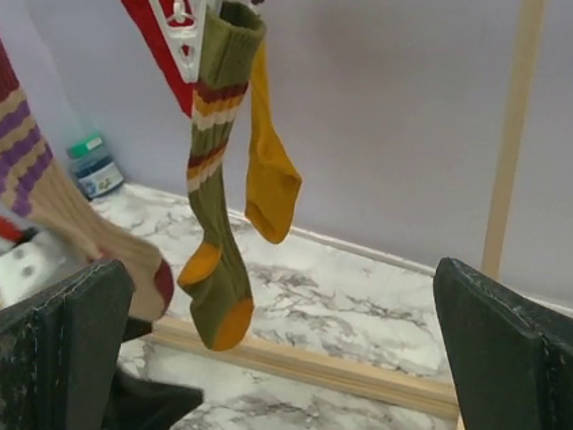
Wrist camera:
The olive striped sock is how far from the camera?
39 cm
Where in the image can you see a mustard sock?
(268, 166)
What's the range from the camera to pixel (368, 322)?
63 cm
